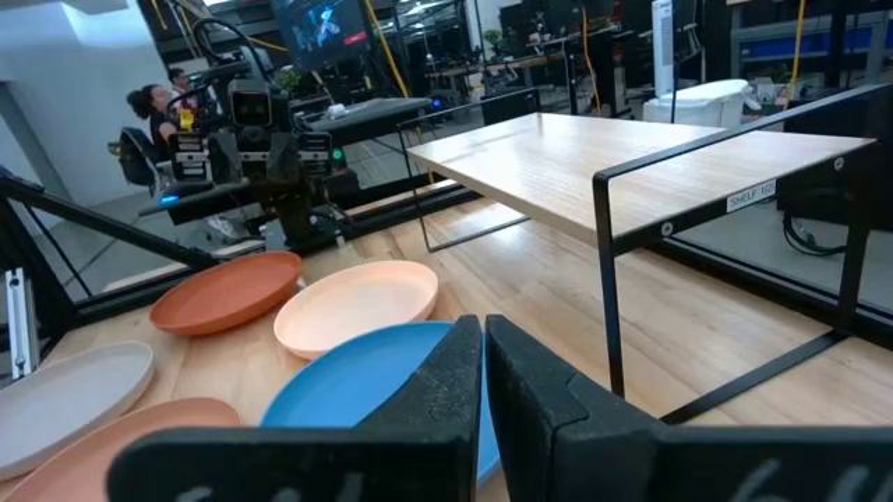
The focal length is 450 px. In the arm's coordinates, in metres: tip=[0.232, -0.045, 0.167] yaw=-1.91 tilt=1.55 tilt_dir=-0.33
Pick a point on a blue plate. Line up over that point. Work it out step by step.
Blue plate: pixel (355, 377)
Spot straight below the gripper: below the image
Gap right in the image ≈ -0.129 m
Gap up in the image ≈ 0.232 m
Image right, in the arm's axes = (cos(yaw), sin(yaw)) = (cos(-1.91), sin(-1.91)) = (-0.333, -0.943)
Image up, in the arm's axes = (-sin(yaw), cos(yaw)) = (0.943, -0.333)
Move = gap right × image right + gap up × image up = -0.129 × (-0.333, -0.943) + 0.232 × (0.943, -0.333) = (0.262, 0.044) m
New position = tip + move = (0.232, -0.045) + (0.262, 0.044) = (0.494, -0.001) m
Length of the move = √(0.262² + 0.044²) = 0.266 m
Lined up before moving (within 0.02 m)? 0.266 ≥ 0.02, so no
